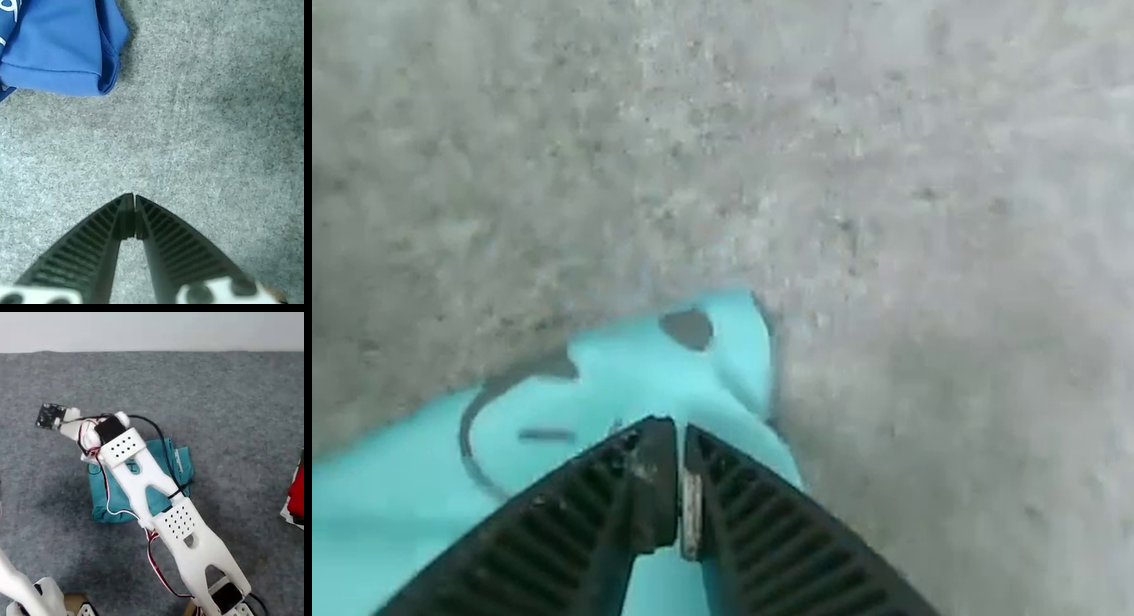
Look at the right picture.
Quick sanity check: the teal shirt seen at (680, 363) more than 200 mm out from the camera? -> No.
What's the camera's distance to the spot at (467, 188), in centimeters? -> 14.8 cm.
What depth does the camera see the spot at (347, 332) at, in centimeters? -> 14.8 cm.
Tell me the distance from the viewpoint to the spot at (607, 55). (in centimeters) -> 15.0 cm.
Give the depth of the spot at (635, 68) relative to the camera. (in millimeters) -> 152 mm.
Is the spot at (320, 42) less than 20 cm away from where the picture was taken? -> Yes.
